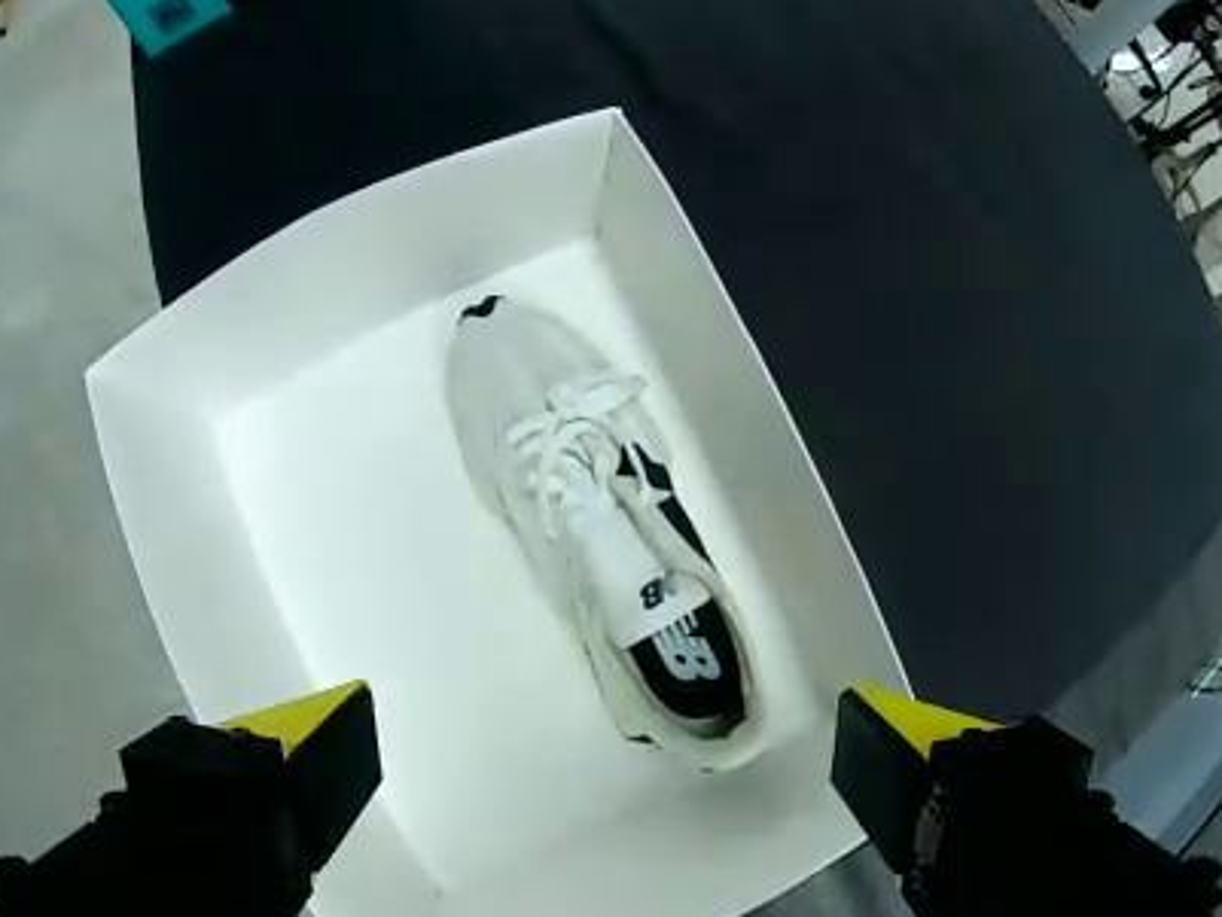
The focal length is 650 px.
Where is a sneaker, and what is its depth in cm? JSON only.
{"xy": [598, 546], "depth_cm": 30.8}
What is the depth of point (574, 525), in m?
0.314
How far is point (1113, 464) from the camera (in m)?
0.447
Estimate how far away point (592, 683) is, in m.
0.386
